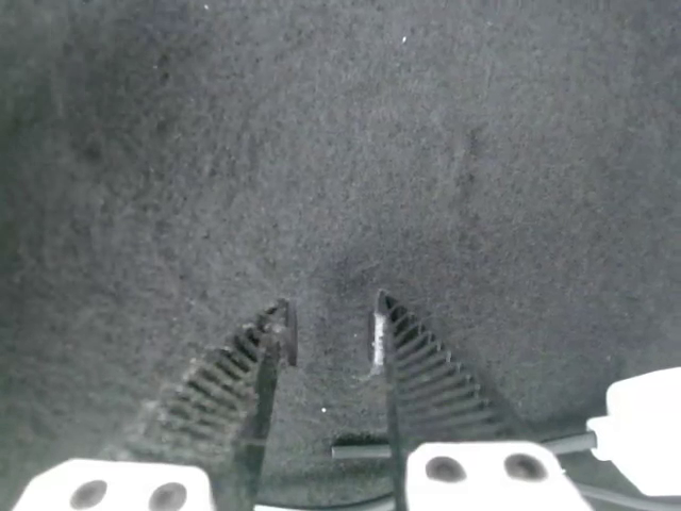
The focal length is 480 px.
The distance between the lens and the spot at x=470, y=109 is 13cm.
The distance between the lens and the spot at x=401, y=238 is 13cm.
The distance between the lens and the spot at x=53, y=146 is 13cm.
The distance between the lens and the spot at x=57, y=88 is 13cm.
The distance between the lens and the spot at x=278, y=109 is 13cm.
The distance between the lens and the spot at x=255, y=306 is 14cm.
